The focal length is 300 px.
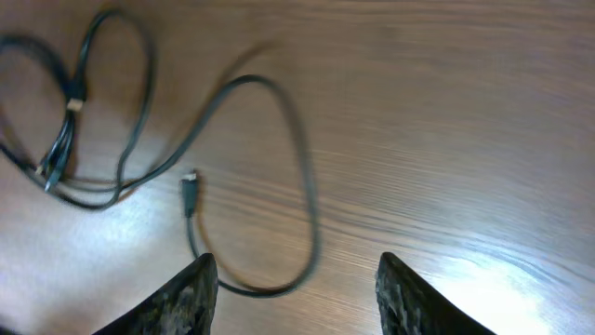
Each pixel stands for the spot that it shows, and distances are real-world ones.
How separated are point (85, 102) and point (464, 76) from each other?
0.356 meters

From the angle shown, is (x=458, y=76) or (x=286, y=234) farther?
(x=286, y=234)

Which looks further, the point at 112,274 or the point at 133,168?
the point at 112,274

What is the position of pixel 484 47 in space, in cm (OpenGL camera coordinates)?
(12.8, 8.0, -20.2)

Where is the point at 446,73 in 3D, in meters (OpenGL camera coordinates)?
(0.108, 0.065, -0.212)

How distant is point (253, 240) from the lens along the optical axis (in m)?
0.295

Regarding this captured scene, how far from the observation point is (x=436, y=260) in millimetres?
246

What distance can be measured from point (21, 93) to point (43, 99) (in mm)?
32

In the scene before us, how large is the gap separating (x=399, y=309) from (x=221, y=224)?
0.830 ft

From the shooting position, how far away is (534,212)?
0.711 feet

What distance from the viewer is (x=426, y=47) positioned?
0.696 feet

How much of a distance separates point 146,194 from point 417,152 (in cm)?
27.2

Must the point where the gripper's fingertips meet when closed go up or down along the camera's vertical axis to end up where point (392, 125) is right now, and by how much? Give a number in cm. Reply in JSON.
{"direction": "up", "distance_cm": 6.6}

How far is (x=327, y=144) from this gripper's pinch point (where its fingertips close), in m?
0.166

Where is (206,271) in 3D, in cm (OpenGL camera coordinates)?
(-2.5, -2.9, -8.4)

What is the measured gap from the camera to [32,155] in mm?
360

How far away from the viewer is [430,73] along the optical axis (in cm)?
21.5

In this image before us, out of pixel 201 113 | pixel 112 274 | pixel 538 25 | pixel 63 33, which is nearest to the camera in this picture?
pixel 538 25

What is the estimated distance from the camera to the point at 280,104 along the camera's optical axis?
254 millimetres

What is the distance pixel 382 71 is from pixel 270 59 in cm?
9.0

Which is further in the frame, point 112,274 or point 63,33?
point 112,274

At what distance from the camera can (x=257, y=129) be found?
0.266 metres

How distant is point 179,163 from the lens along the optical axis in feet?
0.980

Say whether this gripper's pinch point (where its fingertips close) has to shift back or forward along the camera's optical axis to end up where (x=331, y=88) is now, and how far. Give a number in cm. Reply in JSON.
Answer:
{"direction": "forward", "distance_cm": 14.4}

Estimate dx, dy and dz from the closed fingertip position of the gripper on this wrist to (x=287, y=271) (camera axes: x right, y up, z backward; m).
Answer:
(-0.007, -0.067, -0.197)

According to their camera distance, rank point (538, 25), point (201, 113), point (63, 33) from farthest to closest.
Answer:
point (63, 33)
point (201, 113)
point (538, 25)

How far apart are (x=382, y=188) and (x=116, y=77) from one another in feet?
0.900
